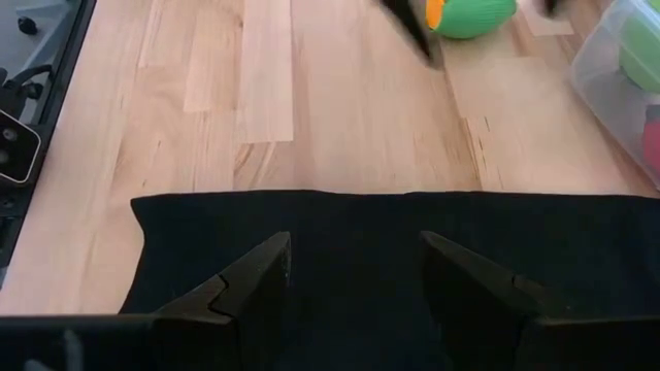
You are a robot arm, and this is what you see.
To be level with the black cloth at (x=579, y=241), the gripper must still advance four inches.
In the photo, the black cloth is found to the right of the gripper.
